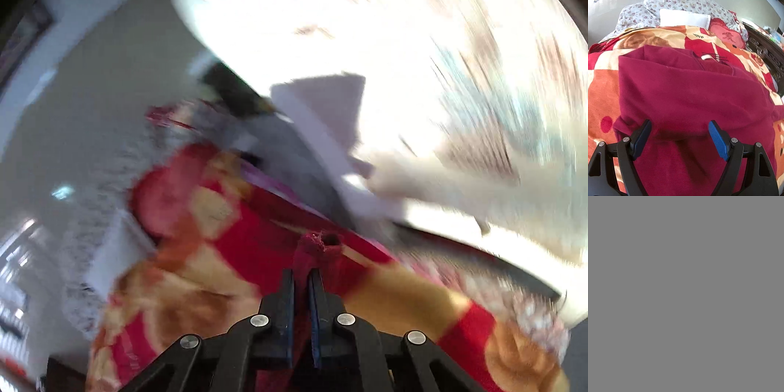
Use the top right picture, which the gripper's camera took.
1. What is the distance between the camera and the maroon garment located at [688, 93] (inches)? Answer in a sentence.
Seen from the camera, the maroon garment located at [688, 93] lies at a depth of 5.4 inches.
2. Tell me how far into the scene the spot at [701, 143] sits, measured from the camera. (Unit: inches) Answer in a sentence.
The photo places the spot at [701, 143] at a depth of 5.1 inches.
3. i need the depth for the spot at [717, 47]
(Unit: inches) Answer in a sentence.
The camera is separated from the spot at [717, 47] by 13.7 inches.
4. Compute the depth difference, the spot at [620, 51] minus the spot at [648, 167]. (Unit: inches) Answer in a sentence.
The front-to-back separation from the spot at [648, 167] back to the spot at [620, 51] is 2.9 inches.
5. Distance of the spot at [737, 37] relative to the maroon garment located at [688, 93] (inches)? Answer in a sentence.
The straight-line distance between the maroon garment located at [688, 93] and the spot at [737, 37] is 33.8 inches.
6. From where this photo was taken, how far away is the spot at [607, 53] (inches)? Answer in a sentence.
The distance from the camera to the spot at [607, 53] is 6.1 inches.
